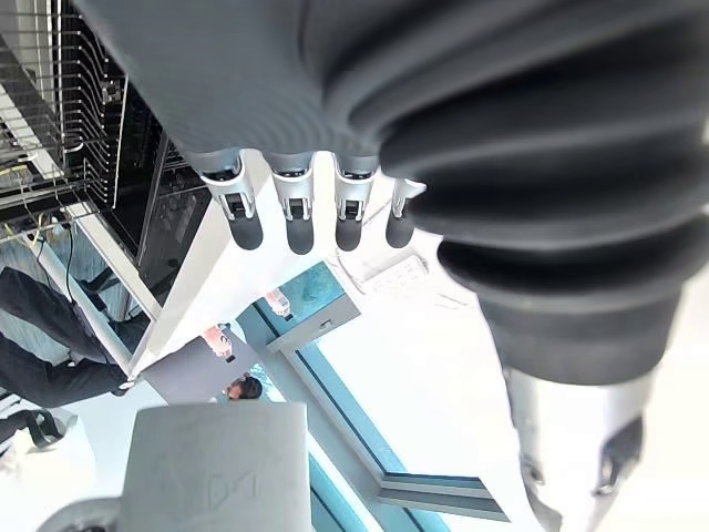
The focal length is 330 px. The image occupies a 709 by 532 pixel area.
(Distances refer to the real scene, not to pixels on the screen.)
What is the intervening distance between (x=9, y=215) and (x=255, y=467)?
2.285 ft

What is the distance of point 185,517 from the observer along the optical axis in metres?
0.11

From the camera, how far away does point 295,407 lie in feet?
0.44

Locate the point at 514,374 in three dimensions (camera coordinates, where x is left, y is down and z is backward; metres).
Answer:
(-0.040, 0.026, -0.087)

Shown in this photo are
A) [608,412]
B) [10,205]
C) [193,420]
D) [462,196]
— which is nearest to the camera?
[462,196]

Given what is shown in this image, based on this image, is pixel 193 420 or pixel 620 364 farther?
pixel 193 420

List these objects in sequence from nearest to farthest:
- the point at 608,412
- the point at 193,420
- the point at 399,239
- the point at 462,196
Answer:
the point at 462,196 < the point at 608,412 < the point at 193,420 < the point at 399,239

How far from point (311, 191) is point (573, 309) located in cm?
12.6

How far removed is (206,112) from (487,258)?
0.215 ft

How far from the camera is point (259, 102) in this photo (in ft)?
0.21

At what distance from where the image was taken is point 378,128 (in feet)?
0.20

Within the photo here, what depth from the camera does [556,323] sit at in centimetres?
6.5

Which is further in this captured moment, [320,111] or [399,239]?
[399,239]

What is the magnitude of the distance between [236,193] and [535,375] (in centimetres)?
12.0

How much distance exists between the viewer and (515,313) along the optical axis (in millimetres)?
67

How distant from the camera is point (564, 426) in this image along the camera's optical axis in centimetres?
8.9

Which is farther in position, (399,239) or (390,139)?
(399,239)

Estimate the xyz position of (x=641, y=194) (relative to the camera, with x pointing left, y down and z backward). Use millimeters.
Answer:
(-40, -11, -48)

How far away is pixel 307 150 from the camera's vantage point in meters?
0.08

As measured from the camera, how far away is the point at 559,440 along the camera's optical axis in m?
0.09

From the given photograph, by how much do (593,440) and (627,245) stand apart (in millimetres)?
64

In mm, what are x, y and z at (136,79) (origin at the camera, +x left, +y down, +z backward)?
(44, -38, -65)

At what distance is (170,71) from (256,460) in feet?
0.39
